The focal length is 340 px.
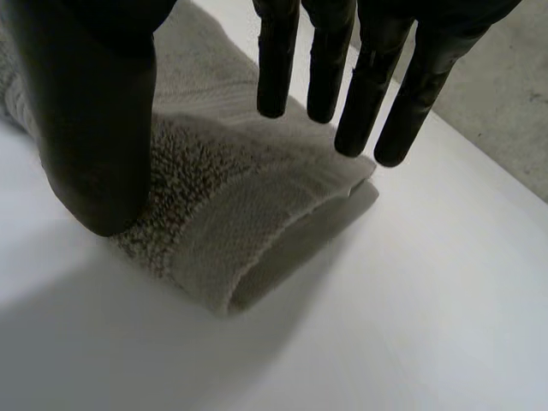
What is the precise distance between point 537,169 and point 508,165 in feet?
0.131

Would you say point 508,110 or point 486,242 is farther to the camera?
point 508,110

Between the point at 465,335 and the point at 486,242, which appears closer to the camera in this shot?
the point at 465,335

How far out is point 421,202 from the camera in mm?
341

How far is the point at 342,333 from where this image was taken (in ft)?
0.700

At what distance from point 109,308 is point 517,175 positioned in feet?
2.098

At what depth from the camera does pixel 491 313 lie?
0.931 ft

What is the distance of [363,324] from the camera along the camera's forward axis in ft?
0.733

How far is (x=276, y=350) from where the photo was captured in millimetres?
190

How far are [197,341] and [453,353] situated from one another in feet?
0.612

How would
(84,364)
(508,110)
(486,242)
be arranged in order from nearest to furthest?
(84,364), (486,242), (508,110)

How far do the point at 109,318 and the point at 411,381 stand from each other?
0.186m

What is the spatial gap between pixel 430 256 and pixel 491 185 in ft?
0.885

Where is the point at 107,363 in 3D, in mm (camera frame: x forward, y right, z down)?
(155, -76, 75)

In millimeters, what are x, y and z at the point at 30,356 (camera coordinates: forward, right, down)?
(145, -105, 67)

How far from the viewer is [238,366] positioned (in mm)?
178

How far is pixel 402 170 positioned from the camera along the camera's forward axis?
371 millimetres

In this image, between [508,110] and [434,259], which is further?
[508,110]

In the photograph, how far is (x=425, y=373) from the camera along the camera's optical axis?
0.730ft

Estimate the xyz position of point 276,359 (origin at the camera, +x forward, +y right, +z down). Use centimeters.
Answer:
(18.8, 0.3, 8.7)

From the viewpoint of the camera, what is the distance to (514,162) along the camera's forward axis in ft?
1.827

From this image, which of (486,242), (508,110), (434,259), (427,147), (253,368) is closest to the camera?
(253,368)

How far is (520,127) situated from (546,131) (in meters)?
0.035
